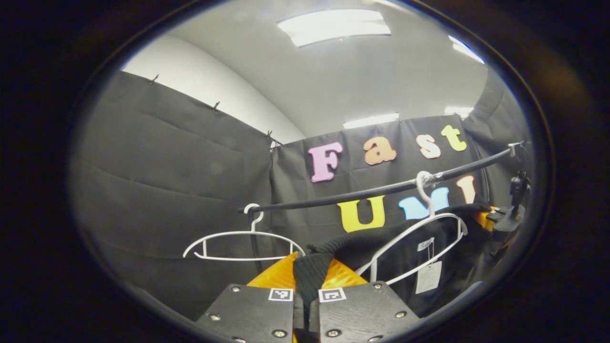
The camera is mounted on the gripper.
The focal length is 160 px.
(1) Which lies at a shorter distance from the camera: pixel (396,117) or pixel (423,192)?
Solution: Pixel (423,192) is the nearer one.
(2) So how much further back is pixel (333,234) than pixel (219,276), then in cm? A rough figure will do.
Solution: It's 36 cm deeper.
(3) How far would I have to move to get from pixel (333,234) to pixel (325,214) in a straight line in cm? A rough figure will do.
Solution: That's roughly 18 cm.
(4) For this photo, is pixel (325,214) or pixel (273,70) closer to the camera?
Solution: It looks like pixel (325,214) is nearer.
